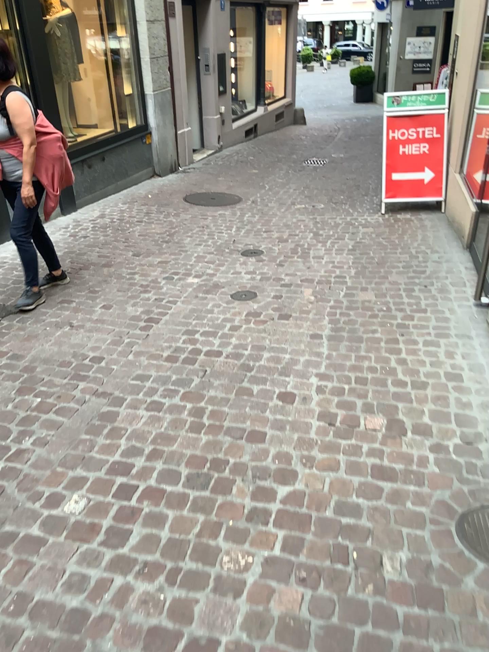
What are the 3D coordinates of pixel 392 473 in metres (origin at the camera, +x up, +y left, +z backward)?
(-0.61, -0.59, -2.13)

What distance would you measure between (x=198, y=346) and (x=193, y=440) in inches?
33.9

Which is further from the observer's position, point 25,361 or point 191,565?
point 25,361

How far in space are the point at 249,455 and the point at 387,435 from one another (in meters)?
0.61

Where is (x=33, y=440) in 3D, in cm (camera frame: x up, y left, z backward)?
(-53, 92, -237)

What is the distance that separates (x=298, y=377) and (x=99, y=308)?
156 centimetres

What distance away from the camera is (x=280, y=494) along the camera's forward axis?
206 cm

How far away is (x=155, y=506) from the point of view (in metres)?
2.01

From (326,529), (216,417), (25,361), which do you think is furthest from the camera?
(25,361)

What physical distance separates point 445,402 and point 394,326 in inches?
31.5

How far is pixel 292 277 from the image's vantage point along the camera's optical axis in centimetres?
407

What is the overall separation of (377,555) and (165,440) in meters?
1.00

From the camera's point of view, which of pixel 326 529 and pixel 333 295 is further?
pixel 333 295

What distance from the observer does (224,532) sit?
189cm

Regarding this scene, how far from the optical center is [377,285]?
3.84 metres

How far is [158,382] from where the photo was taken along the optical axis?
280cm

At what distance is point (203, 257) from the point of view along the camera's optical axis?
4.53 meters

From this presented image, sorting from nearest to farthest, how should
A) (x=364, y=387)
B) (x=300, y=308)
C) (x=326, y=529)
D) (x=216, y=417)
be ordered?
(x=326, y=529), (x=216, y=417), (x=364, y=387), (x=300, y=308)

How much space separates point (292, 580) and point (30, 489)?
3.50 ft

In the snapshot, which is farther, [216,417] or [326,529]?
[216,417]

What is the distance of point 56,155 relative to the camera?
3.47m

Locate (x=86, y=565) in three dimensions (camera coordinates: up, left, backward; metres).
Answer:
(-0.80, 0.51, -1.77)

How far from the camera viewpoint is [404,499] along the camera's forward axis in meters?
2.01
